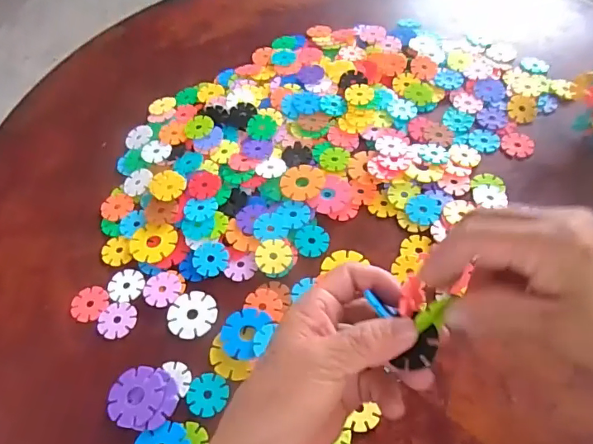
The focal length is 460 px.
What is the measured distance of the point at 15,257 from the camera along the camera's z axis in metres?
0.435

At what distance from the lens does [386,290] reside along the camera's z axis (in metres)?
0.270

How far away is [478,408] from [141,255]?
0.305 m

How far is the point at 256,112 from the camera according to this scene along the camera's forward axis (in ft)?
1.653

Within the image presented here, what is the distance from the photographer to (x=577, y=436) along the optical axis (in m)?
0.317

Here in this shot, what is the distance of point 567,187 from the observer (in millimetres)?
440

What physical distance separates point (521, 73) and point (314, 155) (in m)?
0.258

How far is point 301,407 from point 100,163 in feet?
1.233

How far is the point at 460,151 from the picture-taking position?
1.528ft

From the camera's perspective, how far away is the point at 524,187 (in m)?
0.441

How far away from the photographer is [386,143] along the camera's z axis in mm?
468

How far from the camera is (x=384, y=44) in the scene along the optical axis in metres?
0.559

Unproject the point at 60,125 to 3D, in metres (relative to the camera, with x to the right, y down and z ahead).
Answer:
(-0.268, -0.110, 0.525)

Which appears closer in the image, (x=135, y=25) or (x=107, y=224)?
(x=107, y=224)

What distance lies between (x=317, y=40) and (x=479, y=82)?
0.202 metres

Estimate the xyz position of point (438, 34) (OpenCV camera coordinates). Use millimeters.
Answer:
(177, -235, 578)

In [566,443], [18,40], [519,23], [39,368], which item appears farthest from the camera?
[18,40]

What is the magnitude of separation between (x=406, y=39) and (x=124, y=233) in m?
0.397

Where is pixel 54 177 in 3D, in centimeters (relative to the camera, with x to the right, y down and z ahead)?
(-25.8, -4.7, 49.1)

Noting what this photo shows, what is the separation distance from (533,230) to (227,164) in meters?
0.325

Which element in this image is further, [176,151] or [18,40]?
[18,40]

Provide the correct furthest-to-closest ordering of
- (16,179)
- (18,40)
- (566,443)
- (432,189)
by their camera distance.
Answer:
(18,40) → (16,179) → (432,189) → (566,443)

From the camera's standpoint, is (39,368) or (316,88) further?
(316,88)
